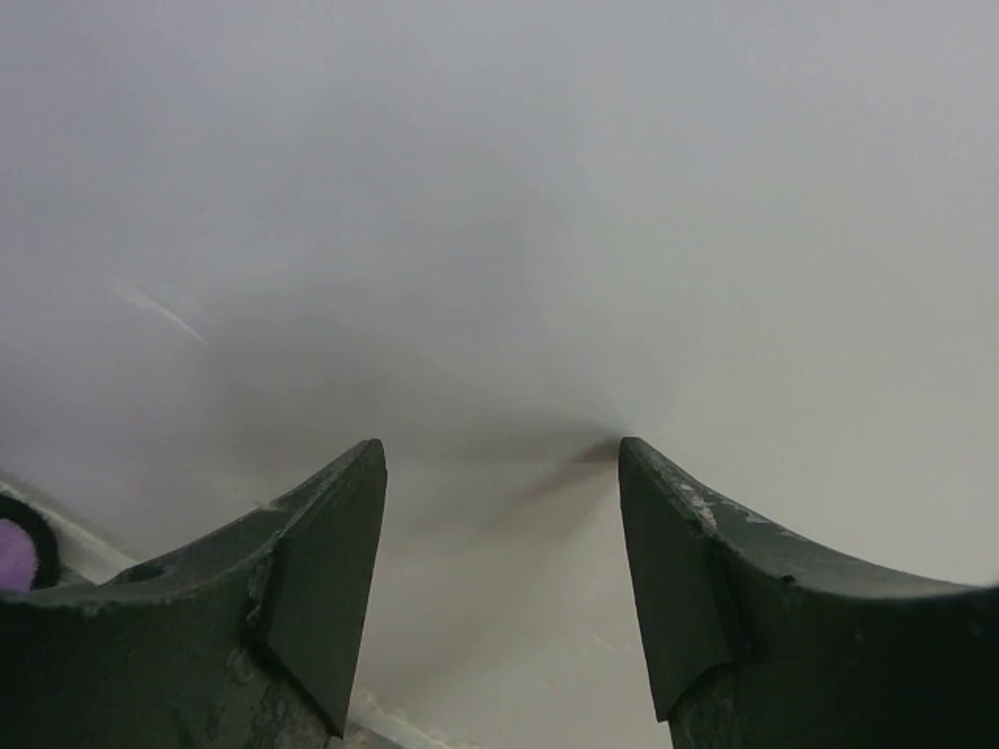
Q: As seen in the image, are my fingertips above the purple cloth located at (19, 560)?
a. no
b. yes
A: b
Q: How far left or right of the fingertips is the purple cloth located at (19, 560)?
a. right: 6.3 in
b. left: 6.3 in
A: b
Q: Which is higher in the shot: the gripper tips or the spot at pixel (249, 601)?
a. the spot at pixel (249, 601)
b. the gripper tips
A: b
